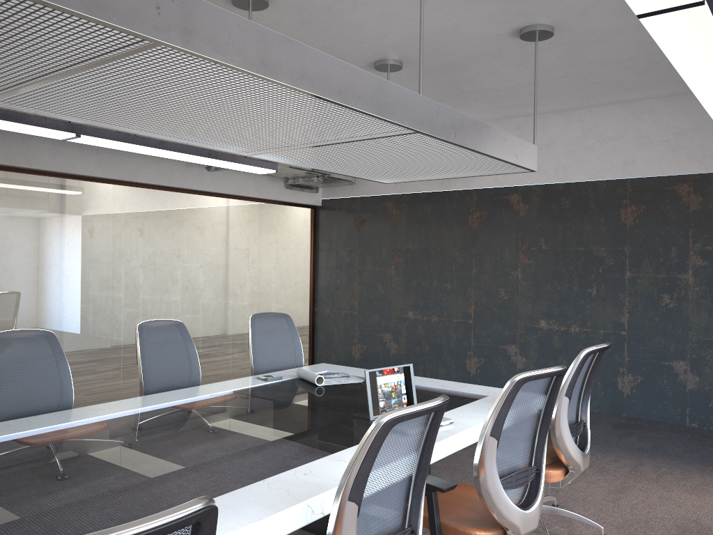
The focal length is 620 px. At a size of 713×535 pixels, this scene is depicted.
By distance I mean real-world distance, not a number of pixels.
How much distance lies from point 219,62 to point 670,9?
1552mm

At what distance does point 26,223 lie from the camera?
19.4 ft

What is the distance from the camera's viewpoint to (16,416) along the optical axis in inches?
136

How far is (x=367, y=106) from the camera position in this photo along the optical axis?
291cm

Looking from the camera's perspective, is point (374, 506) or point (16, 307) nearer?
point (374, 506)

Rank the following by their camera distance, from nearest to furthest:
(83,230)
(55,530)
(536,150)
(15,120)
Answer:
(55,530) → (15,120) → (536,150) → (83,230)

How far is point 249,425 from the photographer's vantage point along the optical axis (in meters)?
3.17

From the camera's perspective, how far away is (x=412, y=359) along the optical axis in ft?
26.9

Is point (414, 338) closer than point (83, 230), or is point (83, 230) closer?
point (83, 230)

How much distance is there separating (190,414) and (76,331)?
11.6 ft

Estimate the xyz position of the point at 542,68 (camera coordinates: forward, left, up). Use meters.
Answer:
(5.51, -1.66, 1.77)

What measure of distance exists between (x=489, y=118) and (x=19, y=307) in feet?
18.0

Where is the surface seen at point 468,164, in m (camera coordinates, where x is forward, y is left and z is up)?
(4.48, -0.82, 0.74)

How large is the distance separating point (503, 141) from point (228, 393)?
96.2 inches

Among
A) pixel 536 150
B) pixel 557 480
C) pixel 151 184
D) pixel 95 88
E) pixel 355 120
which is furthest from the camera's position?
pixel 151 184

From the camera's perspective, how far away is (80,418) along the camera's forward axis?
10.6ft

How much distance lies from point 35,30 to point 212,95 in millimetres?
841

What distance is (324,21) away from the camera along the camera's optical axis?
4.52 m

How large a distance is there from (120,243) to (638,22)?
5334mm

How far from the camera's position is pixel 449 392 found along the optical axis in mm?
4057

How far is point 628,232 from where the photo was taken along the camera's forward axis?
6576 mm

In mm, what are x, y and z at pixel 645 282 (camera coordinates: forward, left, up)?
(6474, -3026, -157)

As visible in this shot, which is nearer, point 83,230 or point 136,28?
point 136,28
